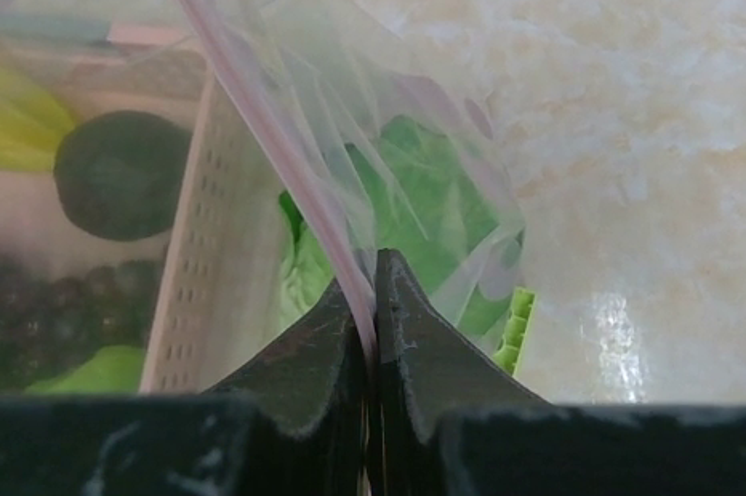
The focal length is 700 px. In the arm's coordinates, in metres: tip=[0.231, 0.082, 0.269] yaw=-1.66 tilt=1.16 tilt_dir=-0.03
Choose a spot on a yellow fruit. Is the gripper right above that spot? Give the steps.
Yellow fruit: pixel (0, 120)
Spot straight below the gripper: (439, 328)
Gap right in the picture ~ -0.265 m
Gap up in the picture ~ 0.123 m
Picture right, in the arm's axes = (cos(yaw), sin(yaw)) = (cos(-1.66), sin(-1.66)) = (-0.089, -0.996)
Picture up, in the arm's axes = (-sin(yaw), cos(yaw)) = (0.996, -0.089)
Move = gap right * picture right + gap up * picture up = -0.265 * (-0.089, -0.996) + 0.123 * (0.996, -0.089) = (0.146, 0.253) m
Target = tip + move = (0.231, 0.082) + (0.146, 0.253) = (0.377, 0.335) m
Length of the move = sqrt(0.146**2 + 0.253**2) = 0.292 m
Lined up (within 0.02 m)? 0.292 >= 0.02, so no
